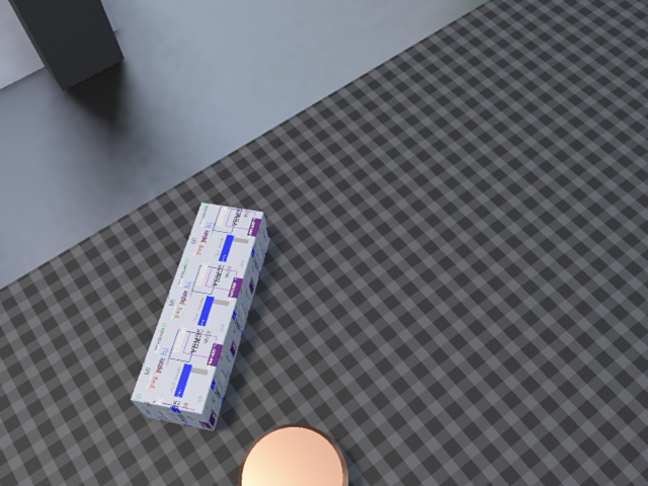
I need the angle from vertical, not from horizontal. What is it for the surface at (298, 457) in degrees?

90°

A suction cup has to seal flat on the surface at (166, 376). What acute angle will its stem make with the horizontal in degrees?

90°

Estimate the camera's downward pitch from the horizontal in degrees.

59°

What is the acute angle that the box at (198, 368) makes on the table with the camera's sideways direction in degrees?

78°

